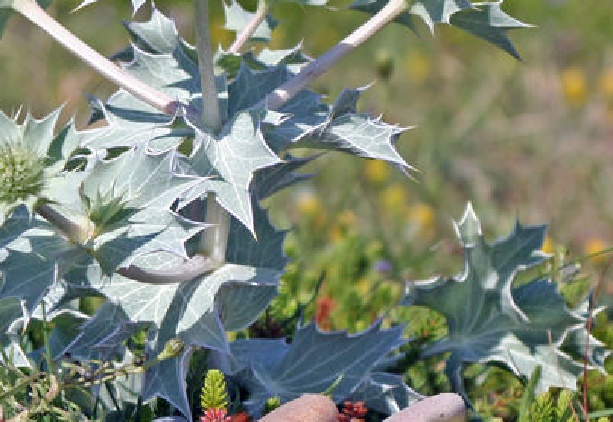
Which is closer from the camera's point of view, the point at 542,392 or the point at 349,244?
the point at 542,392

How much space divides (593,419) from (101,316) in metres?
1.14

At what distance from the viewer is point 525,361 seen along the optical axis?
239 centimetres

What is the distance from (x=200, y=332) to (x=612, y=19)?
546cm

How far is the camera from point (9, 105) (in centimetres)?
530

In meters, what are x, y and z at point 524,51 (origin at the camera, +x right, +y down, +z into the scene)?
(1.30, -0.96, 6.57)

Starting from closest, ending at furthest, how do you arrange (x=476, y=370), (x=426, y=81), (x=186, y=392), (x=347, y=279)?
1. (x=186, y=392)
2. (x=476, y=370)
3. (x=347, y=279)
4. (x=426, y=81)

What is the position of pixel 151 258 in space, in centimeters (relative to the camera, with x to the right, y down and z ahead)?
(-30, 9, 217)

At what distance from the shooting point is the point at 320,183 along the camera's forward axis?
501cm

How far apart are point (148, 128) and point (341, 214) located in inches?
81.8

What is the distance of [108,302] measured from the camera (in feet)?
6.87

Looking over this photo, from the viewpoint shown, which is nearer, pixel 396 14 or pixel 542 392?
pixel 396 14

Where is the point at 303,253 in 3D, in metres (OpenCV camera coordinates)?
(-0.01, 0.14, 3.75)

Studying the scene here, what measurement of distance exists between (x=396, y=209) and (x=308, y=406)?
2521mm

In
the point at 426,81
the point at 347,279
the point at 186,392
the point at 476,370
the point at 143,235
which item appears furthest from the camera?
the point at 426,81

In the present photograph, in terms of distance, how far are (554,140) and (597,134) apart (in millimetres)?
288

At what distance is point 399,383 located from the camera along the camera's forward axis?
2.32 m

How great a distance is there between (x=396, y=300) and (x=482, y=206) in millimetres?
1441

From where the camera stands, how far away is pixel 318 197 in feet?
15.6

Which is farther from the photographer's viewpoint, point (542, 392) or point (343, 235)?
point (343, 235)

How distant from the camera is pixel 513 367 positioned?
7.77 feet

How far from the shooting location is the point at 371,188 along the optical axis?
492 centimetres

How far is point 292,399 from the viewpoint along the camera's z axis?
2.24 m
